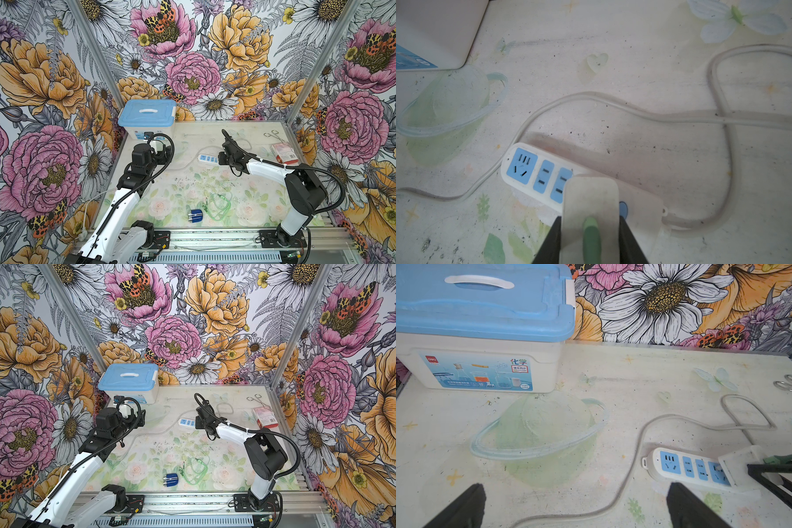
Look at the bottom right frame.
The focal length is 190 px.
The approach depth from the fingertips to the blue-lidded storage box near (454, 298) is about 27 cm.
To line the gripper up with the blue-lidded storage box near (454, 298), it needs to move 20 cm to the left.
